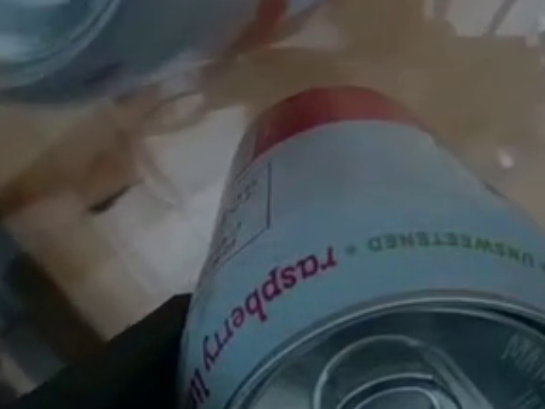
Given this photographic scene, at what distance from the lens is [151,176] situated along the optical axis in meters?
0.23

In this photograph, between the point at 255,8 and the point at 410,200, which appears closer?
the point at 410,200

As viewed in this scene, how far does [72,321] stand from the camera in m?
0.26

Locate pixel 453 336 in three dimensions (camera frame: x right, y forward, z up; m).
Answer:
(0.022, 0.074, -0.016)

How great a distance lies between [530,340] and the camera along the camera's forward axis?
73mm

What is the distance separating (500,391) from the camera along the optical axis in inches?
2.98

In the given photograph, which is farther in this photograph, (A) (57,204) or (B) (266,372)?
(A) (57,204)

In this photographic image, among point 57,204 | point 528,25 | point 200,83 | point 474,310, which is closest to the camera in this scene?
point 474,310

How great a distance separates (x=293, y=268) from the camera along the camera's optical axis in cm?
7.9

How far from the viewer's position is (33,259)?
0.820 feet

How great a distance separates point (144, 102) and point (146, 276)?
0.225ft

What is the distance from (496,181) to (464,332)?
0.499 ft

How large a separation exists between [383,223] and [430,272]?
11mm

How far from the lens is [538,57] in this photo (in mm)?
198

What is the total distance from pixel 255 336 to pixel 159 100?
0.16 meters

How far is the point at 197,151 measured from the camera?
0.23 metres

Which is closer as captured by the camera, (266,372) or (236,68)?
(266,372)

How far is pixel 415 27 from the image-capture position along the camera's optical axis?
20.1cm

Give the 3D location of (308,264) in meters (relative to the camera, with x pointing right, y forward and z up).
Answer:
(0.005, 0.078, -0.008)

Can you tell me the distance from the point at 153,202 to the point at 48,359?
0.259 feet

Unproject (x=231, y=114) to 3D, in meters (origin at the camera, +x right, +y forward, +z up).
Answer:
(-0.014, 0.220, 0.032)

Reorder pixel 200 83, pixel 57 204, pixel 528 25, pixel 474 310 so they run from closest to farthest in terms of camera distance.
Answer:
pixel 474 310 < pixel 528 25 < pixel 200 83 < pixel 57 204

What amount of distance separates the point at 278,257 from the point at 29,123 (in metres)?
0.18
